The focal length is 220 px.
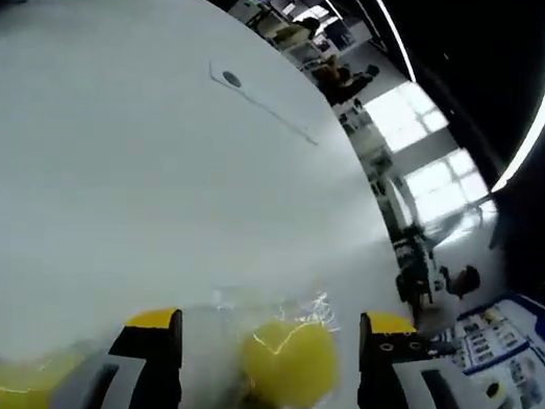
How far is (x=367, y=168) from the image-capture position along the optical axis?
15.108 feet

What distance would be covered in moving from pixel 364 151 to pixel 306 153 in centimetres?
488.8

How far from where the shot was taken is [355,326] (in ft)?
0.937

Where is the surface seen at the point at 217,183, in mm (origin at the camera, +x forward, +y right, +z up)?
(204, -52, 20)

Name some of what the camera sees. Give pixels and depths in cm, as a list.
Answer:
- round yellow block (289, 363): 12.1 cm

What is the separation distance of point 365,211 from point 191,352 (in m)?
0.565

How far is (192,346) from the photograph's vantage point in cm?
11.7

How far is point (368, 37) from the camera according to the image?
4.402 metres

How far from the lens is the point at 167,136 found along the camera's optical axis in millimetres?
179

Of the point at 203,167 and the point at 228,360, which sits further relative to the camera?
the point at 203,167

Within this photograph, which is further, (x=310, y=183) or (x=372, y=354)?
(x=310, y=183)

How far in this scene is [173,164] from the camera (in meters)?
0.173

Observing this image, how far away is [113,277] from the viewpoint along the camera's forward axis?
0.331 ft

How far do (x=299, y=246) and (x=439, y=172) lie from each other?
4974 millimetres

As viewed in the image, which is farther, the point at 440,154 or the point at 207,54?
the point at 440,154

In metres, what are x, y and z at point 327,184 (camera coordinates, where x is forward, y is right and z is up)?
(0.430, 0.110, 0.040)

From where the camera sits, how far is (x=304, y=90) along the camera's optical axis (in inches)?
28.42

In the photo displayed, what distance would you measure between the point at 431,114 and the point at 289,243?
5600 millimetres
